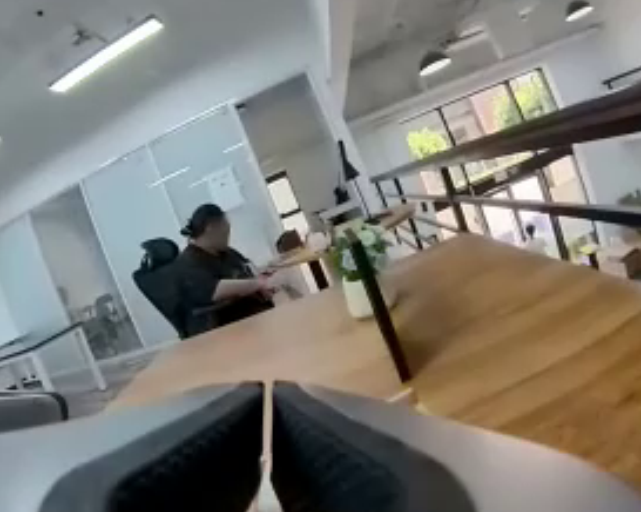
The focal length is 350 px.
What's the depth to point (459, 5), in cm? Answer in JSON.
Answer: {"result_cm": 522.0}
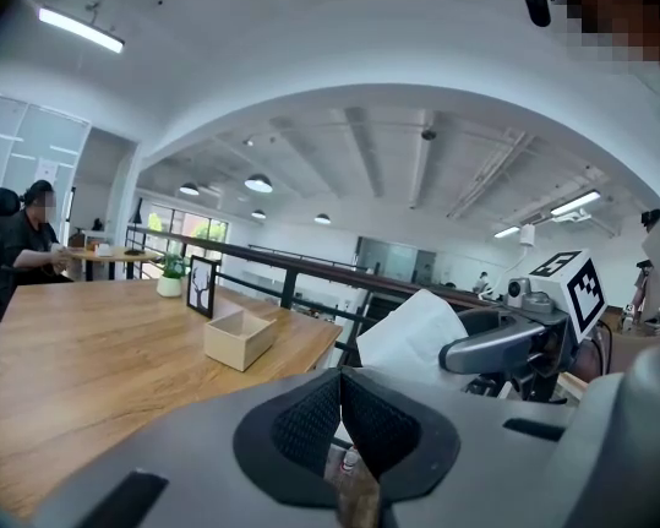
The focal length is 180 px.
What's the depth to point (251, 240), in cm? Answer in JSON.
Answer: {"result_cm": 695.1}
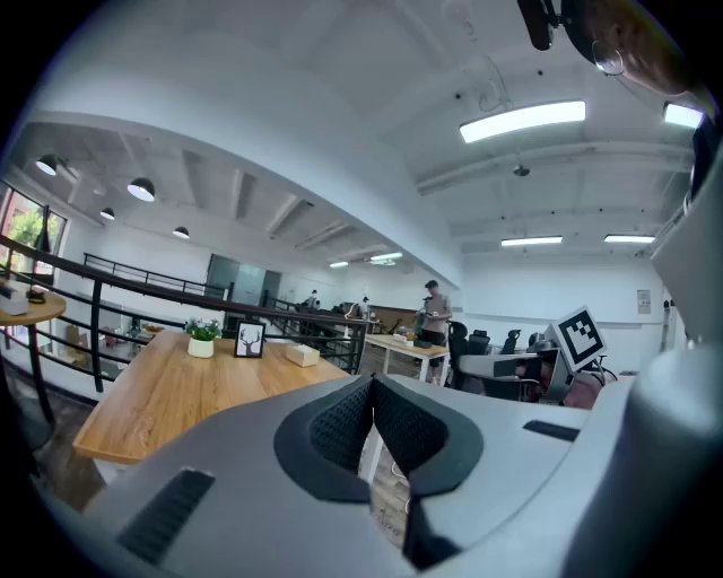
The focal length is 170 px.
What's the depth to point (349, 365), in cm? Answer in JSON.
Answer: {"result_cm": 214.0}
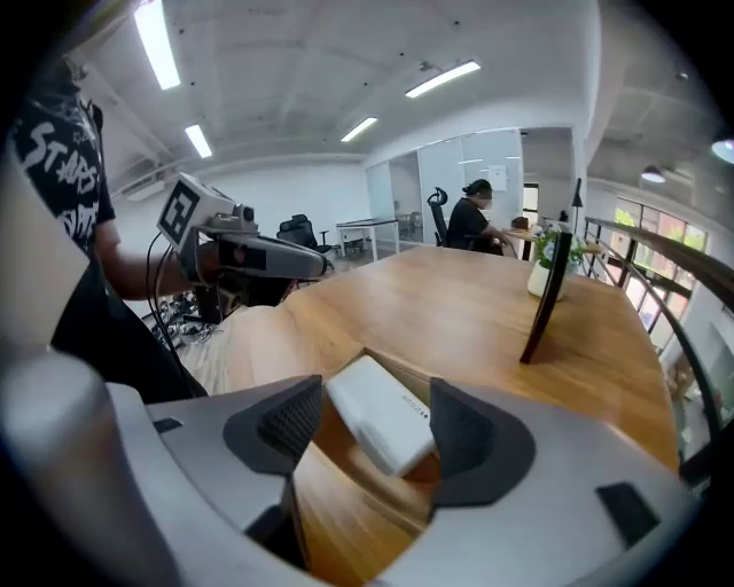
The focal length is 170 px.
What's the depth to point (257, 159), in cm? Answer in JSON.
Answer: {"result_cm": 319.8}
